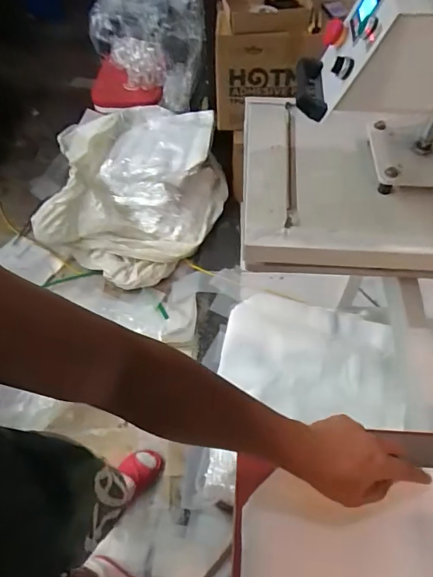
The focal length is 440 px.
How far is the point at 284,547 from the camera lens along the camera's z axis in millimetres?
508

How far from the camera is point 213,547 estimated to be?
121.7cm

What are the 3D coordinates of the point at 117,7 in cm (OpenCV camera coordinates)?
(-47.1, -133.6, 209.6)

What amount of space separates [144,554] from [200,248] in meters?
1.118

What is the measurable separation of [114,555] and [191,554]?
233 millimetres

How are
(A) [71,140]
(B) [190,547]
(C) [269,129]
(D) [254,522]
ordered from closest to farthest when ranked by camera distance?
1. (D) [254,522]
2. (C) [269,129]
3. (B) [190,547]
4. (A) [71,140]

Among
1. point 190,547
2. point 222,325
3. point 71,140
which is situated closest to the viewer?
point 190,547

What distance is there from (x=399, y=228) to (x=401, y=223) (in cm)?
1.1

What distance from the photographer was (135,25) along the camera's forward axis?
2.066 m

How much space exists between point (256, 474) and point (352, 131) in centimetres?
68.2

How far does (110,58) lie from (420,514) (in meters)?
2.126

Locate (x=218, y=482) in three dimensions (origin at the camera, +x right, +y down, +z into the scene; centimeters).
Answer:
(0.4, 44.2, 100.6)

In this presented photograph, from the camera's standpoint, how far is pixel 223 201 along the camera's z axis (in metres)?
1.919

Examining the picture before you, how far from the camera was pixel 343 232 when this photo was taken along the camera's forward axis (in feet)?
2.385

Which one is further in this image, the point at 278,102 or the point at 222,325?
the point at 222,325

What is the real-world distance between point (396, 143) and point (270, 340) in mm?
529

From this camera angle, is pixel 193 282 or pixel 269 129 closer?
pixel 269 129

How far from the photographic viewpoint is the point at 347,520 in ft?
1.715

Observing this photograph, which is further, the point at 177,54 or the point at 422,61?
the point at 177,54

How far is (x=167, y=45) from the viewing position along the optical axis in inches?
80.24

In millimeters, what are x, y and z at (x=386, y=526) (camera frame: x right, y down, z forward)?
(200, 280, 519)

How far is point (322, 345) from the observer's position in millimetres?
1065

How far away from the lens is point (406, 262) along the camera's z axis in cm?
72.0
